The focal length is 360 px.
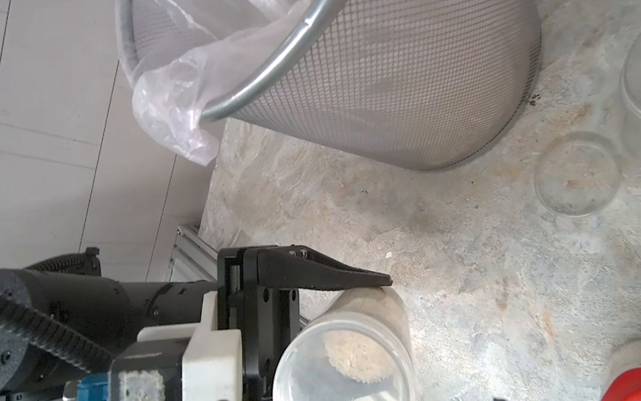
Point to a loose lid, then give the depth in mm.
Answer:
(576, 174), 308 mm

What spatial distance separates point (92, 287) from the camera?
0.761 ft

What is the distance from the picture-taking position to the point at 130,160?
695 millimetres

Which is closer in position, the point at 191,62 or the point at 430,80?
the point at 191,62

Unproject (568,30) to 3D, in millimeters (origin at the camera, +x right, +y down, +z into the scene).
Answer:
(240, -152, 326)

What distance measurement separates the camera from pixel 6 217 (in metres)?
0.61

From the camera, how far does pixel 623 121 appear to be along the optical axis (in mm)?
290

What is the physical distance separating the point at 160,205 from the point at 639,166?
757 millimetres

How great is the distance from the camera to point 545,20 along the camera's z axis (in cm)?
34.1

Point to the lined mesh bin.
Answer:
(412,65)

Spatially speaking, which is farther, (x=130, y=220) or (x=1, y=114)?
(x=130, y=220)

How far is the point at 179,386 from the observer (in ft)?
0.47

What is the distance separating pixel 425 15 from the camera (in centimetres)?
19.2

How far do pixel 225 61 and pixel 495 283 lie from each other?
1.019ft

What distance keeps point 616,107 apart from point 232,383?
1.189 ft

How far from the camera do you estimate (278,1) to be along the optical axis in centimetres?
32.8

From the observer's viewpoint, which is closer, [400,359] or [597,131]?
[400,359]

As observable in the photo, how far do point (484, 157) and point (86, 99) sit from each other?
618 mm

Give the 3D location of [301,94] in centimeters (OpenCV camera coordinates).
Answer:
(-0.9, -5.3, 20.0)
